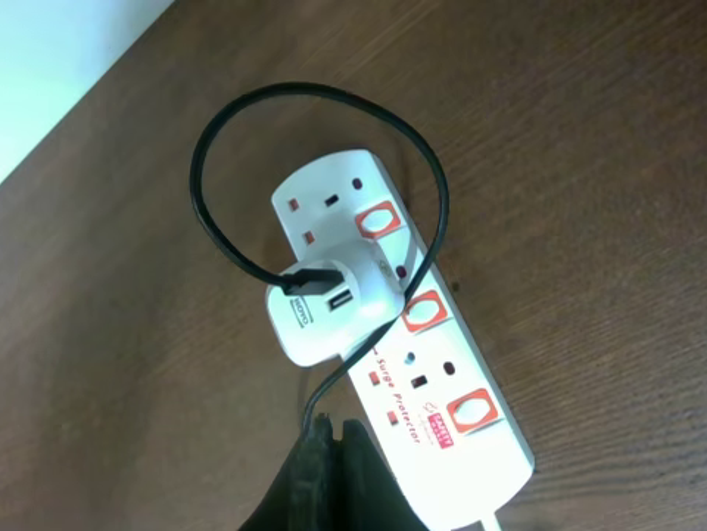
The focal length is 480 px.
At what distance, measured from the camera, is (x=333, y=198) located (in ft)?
0.906

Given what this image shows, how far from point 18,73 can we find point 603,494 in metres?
0.479

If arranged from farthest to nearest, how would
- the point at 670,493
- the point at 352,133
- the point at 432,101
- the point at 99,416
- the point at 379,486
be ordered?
the point at 99,416, the point at 352,133, the point at 432,101, the point at 670,493, the point at 379,486

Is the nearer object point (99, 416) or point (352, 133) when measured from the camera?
point (352, 133)

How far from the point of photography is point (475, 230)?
27.0 centimetres

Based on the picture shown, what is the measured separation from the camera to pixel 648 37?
0.240 meters

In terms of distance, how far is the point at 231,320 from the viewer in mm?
339

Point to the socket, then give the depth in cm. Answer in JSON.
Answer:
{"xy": [441, 368], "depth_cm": 24.8}

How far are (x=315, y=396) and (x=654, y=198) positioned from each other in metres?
0.218

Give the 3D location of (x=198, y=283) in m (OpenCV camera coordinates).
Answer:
(-0.116, 0.014, 0.355)

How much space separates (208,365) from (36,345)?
0.686 ft

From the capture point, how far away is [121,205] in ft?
1.295

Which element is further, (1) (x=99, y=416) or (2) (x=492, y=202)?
(1) (x=99, y=416)

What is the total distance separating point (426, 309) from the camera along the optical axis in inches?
9.99

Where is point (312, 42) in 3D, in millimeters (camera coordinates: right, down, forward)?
(-28, -152, 323)

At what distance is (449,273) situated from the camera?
0.274 metres

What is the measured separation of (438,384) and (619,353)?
0.089 meters

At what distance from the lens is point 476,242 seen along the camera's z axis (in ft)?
0.884
